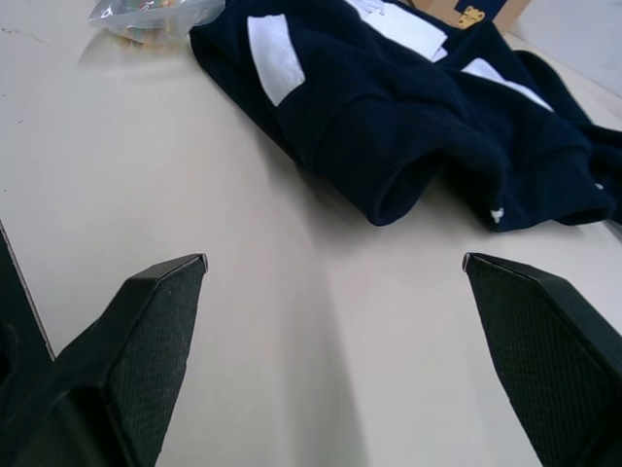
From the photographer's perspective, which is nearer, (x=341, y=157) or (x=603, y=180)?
(x=341, y=157)

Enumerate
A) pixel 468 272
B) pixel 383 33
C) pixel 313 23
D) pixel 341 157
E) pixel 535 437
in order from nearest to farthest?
pixel 535 437 < pixel 468 272 < pixel 341 157 < pixel 313 23 < pixel 383 33

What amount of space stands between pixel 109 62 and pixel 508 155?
0.270 meters

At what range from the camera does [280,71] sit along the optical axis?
205 mm

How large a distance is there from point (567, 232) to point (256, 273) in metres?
0.228

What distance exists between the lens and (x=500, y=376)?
84 mm

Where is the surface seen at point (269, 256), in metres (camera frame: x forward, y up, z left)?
(0.170, -0.010, 0.016)

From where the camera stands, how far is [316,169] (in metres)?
0.191

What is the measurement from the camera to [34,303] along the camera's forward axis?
125 mm

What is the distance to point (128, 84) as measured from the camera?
214 mm

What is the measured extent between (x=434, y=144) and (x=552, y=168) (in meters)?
0.146

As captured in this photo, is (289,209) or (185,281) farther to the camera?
(289,209)

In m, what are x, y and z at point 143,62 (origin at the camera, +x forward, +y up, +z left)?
(0.231, 0.103, 0.098)

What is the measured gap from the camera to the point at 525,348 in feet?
0.247

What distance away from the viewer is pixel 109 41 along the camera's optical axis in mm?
236

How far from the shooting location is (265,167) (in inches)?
8.14

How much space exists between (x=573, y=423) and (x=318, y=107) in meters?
0.155

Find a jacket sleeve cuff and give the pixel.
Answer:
[394,191]
